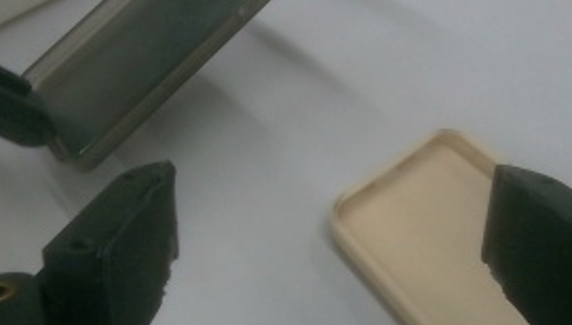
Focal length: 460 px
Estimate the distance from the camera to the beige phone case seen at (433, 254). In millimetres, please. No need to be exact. 194 millimetres
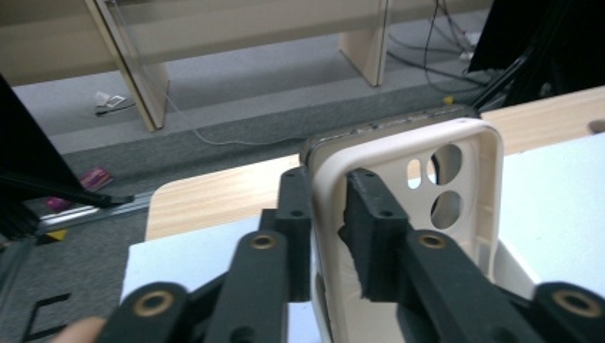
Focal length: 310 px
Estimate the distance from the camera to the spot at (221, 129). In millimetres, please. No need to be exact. 1567 millimetres
